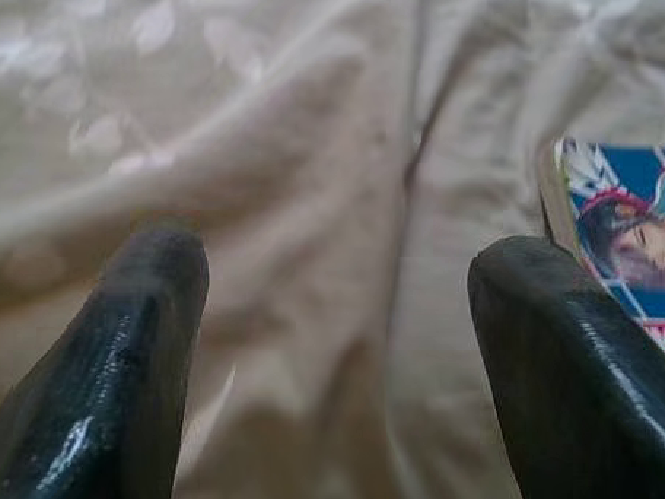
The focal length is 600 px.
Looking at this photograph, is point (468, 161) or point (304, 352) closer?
point (304, 352)

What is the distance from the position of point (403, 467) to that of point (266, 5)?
238 millimetres

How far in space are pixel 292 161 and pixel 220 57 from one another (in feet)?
0.23

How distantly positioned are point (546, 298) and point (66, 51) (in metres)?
0.27

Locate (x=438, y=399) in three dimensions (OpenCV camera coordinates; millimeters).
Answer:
(45, 64, 256)

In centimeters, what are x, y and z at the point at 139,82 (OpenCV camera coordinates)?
(-9.3, -8.0, 27.4)

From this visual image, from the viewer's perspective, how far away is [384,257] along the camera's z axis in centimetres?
25.9

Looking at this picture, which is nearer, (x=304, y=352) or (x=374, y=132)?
(x=304, y=352)

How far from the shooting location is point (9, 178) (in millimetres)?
243

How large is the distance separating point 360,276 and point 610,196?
14.4 centimetres

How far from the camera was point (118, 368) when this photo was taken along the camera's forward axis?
61 millimetres

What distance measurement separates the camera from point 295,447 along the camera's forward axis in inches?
9.49

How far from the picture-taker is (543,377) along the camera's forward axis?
0.08m

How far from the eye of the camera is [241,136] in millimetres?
267

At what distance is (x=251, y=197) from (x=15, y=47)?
0.451 feet

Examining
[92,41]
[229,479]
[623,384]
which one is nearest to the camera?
[623,384]

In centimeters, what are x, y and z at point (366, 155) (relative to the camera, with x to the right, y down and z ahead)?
(1.5, -4.4, 27.4)

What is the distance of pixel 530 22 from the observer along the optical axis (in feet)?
1.14

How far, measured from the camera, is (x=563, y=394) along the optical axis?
2.81 inches

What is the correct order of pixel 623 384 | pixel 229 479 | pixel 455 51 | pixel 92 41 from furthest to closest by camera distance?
pixel 455 51 → pixel 92 41 → pixel 229 479 → pixel 623 384

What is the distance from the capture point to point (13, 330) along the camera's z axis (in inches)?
8.92

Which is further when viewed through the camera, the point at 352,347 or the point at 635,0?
the point at 635,0

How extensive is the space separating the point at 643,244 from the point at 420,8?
169 mm
